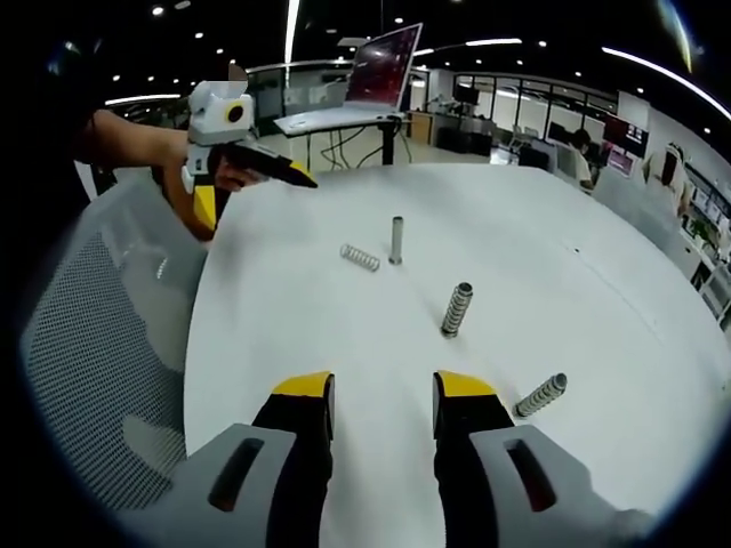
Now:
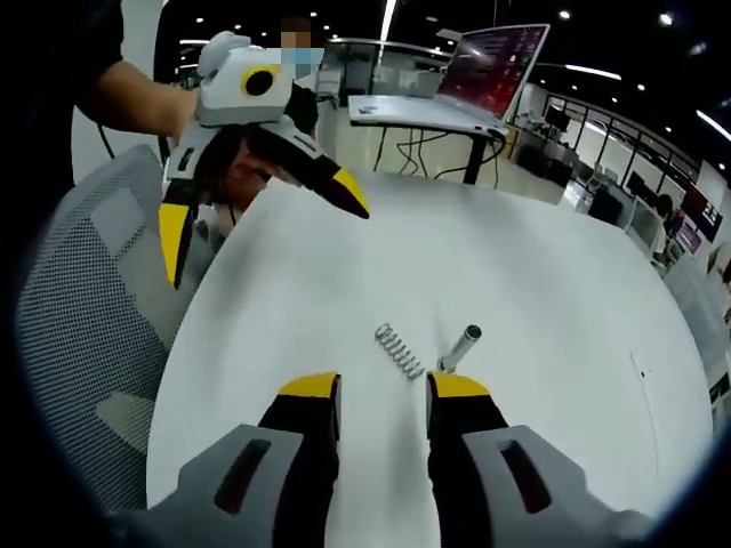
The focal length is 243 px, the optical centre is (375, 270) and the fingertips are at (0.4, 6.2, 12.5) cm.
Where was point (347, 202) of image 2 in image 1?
[304, 181]
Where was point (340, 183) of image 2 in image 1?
[296, 169]
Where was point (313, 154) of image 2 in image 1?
[273, 155]
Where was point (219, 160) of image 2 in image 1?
[211, 171]
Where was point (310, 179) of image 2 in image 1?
[274, 172]
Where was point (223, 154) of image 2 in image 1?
[212, 167]
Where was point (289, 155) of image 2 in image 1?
[257, 160]
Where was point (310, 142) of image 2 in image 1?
[269, 148]
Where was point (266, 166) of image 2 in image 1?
[239, 174]
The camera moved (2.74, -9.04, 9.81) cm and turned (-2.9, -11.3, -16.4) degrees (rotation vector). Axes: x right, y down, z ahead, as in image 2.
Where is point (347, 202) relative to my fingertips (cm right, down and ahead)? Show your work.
In image 1: (304, 181)
Lens distortion: too large to triangulate
Estimated depth ≈ 19.9 cm
Right of the camera ≈ -2.4 cm
Down from the camera ≈ -5.8 cm
From the fingertips = (right, down, depth) - fingertips = (-2.4, -5.8, 19.9) - (0.4, 6.2, 12.5) = (-2.8, -12.0, 7.4) cm
If I closed now, would that point be between the fingertips? no
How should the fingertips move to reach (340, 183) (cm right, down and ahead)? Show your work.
In image 1: (296, 169)
Lens distortion: too large to triangulate
Estimated depth ≈ 19.4 cm
Right of the camera ≈ -3.0 cm
Down from the camera ≈ -7.4 cm
From the fingertips = (right, down, depth) - fingertips = (-3.0, -7.4, 19.4) - (0.4, 6.2, 12.5) = (-3.4, -13.6, 6.9) cm
If I closed now, would that point be between the fingertips? no
